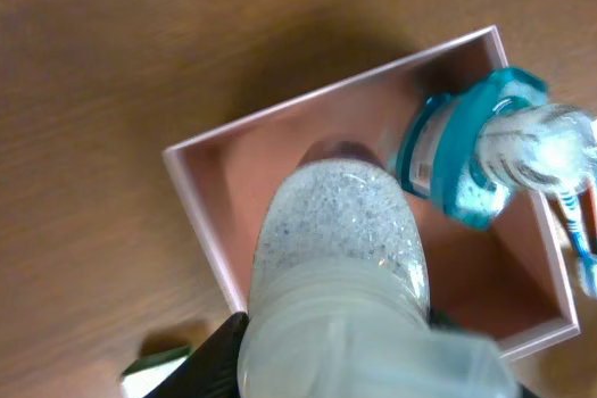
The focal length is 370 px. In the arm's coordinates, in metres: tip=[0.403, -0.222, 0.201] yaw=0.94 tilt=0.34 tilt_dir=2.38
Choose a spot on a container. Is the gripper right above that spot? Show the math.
Container: pixel (498, 281)
Going straight down, the gripper lands at: (330, 211)
Offset right in the picture ≈ 0.142 m
Offset up in the picture ≈ -0.059 m
Picture right, in the arm's axes = (cos(yaw), sin(yaw)) = (cos(0.94), sin(0.94)) = (0.590, 0.808)
Picture up, in the arm's axes = (-sin(yaw), cos(yaw)) = (-0.808, 0.590)
Move = offset right · picture right + offset up · picture up = 0.142 · (0.590, 0.808) + (-0.059) · (-0.808, 0.590) = (0.131, 0.080) m
New position = tip + move = (0.403, -0.222) + (0.131, 0.080) = (0.534, -0.142) m
Distance to move = √(0.131² + 0.080²) = 0.153 m
Lined up (within 0.02 m)? 0.153 ≥ 0.02, so no
